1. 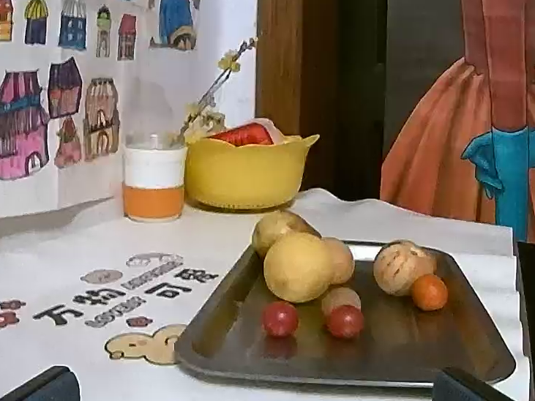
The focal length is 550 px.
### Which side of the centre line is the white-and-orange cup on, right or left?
left

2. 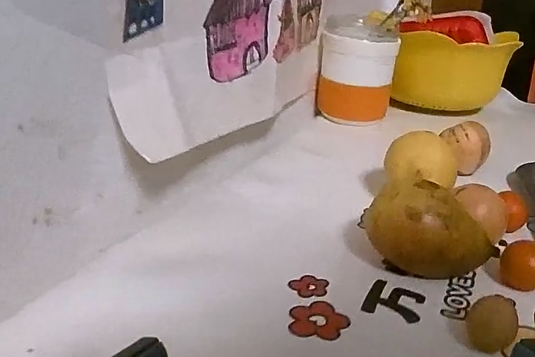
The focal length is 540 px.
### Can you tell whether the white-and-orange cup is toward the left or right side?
right

